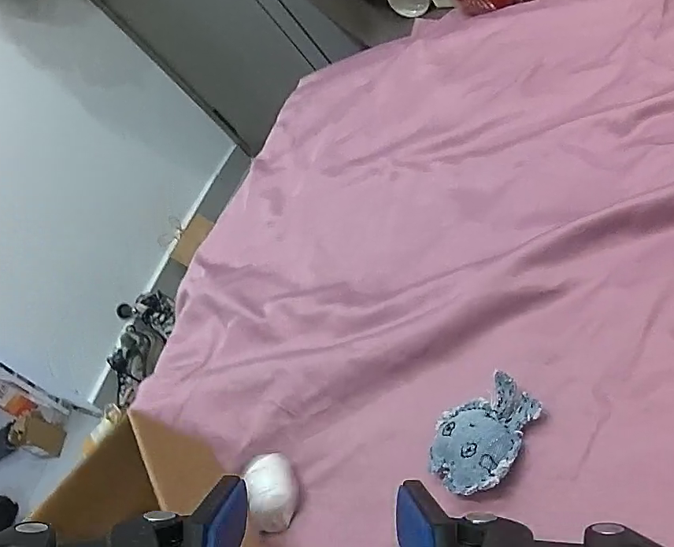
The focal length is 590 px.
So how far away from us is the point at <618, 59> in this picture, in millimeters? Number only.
426
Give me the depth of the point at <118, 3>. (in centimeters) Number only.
143.8
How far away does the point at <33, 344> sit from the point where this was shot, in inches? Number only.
52.0
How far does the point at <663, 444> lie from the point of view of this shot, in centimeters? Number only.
24.2
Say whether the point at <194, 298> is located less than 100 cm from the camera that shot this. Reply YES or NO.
YES
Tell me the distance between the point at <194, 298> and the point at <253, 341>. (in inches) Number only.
4.7
